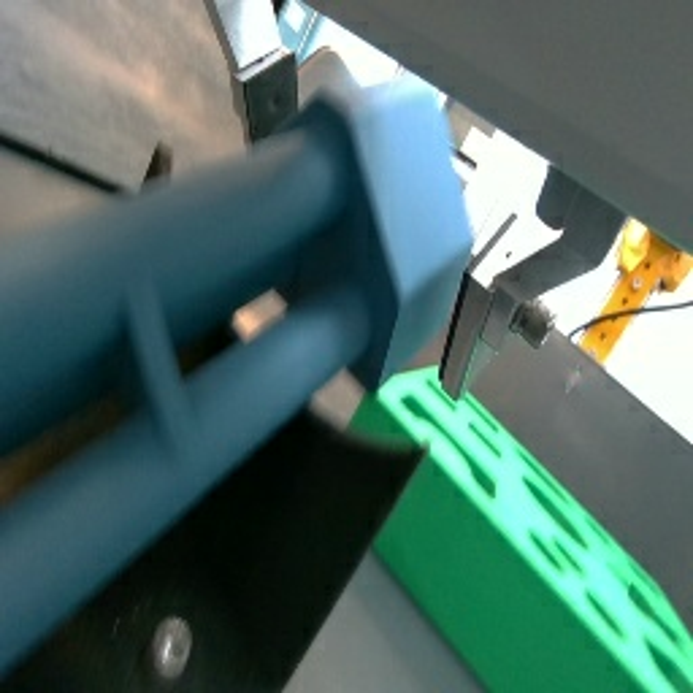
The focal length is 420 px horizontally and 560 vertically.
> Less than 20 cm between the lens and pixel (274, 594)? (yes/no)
yes
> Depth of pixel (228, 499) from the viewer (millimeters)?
Depth: 125 mm.
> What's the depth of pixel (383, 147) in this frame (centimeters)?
Somewhere near 12.0 cm.
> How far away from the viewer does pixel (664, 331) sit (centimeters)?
Depth: 196.9 cm.
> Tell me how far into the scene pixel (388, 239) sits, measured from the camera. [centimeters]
The depth is 12.0 cm.
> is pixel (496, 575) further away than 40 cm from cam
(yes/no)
no
